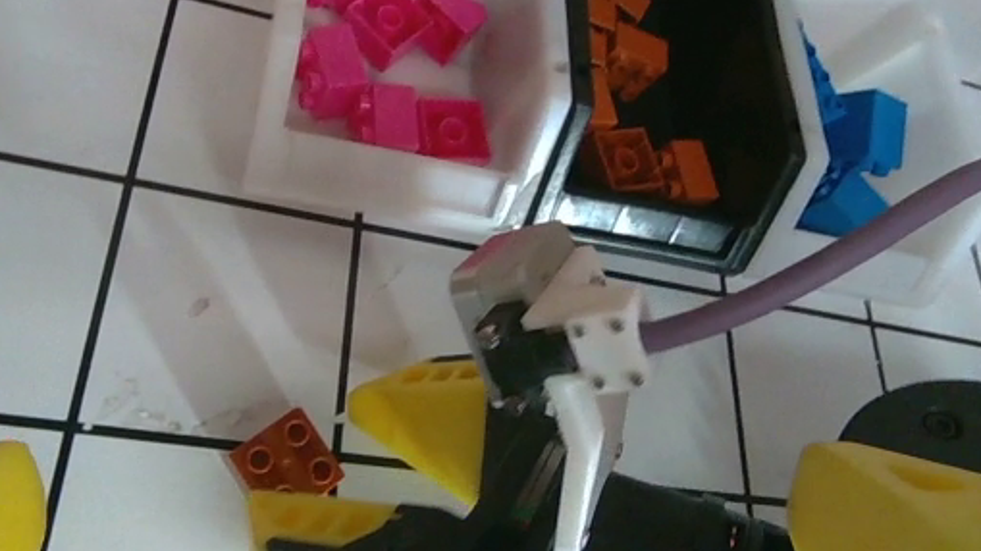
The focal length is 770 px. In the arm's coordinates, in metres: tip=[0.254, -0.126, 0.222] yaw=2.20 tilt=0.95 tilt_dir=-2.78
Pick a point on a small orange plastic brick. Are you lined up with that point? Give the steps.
Small orange plastic brick: pixel (284, 457)
Going straight down, the gripper lands at: (199, 528)
Gap right in the image ≈ 0.025 m
Gap up in the image ≈ 0.024 m
Image right, in the arm's axes = (cos(yaw), sin(yaw)) = (cos(2.20), sin(2.20)) = (-0.589, 0.808)
Image up, in the arm's axes = (-sin(yaw), cos(yaw)) = (-0.808, -0.589)
Move = gap right * image right + gap up * image up = 0.025 * (-0.589, 0.808) + 0.024 * (-0.808, -0.589) = (-0.034, 0.006) m
Goal = tip + move = (0.254, -0.126) + (-0.034, 0.006) = (0.220, -0.120) m
Length of the move = sqrt((-0.034)^2 + 0.006^2) = 0.035 m
Lined up (within 0.02 m)? 0.035 >= 0.02, so no
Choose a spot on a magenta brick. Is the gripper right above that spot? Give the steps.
Magenta brick: pixel (382, 120)
Going straight down, the gripper lands at: (199, 528)
Gap right in the image ≈ 0.054 m
Gap up in the image ≈ 0.163 m
Image right, in the arm's axes = (cos(yaw), sin(yaw)) = (cos(2.20), sin(2.20)) = (-0.589, 0.808)
Image up, in the arm's axes = (-sin(yaw), cos(yaw)) = (-0.808, -0.589)
Move = gap right * image right + gap up * image up = 0.054 * (-0.589, 0.808) + 0.163 * (-0.808, -0.589) = (-0.164, -0.052) m
Goal = tip + move = (0.254, -0.126) + (-0.164, -0.052) = (0.090, -0.178) m
Length of the move = sqrt((-0.164)^2 + (-0.052)^2) = 0.172 m
Lined up (within 0.02 m)? 0.172 >= 0.02, so no
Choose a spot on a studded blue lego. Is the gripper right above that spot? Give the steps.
Studded blue lego: pixel (862, 139)
Going straight down, the gripper lands at: (199, 528)
Gap right in the image ≈ 0.318 m
Gap up in the image ≈ 0.196 m
Image right, in the arm's axes = (cos(yaw), sin(yaw)) = (cos(2.20), sin(2.20)) = (-0.589, 0.808)
Image up, in the arm's axes = (-sin(yaw), cos(yaw)) = (-0.808, -0.589)
Move = gap right * image right + gap up * image up = 0.318 * (-0.589, 0.808) + 0.196 * (-0.808, -0.589) = (-0.346, 0.142) m
Goal = tip + move = (0.254, -0.126) + (-0.346, 0.142) = (-0.092, 0.016) m
Length of the move = sqrt((-0.346)^2 + 0.142^2) = 0.374 m
Lined up (within 0.02 m)? 0.374 >= 0.02, so no
